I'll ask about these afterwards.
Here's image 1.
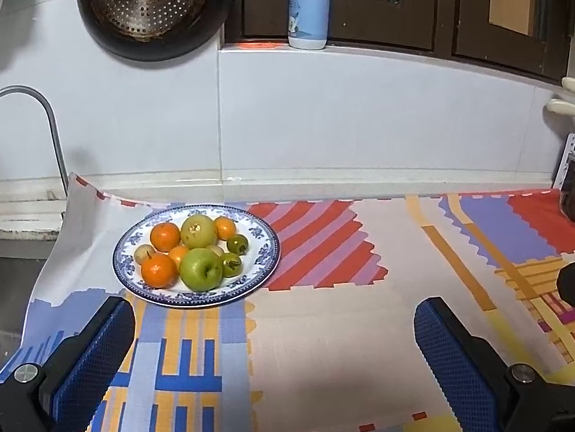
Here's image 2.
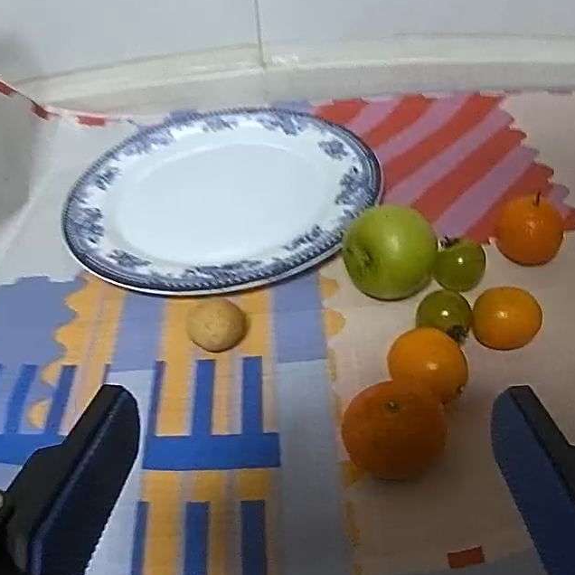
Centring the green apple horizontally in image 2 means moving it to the left.
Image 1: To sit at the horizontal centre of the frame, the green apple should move right.
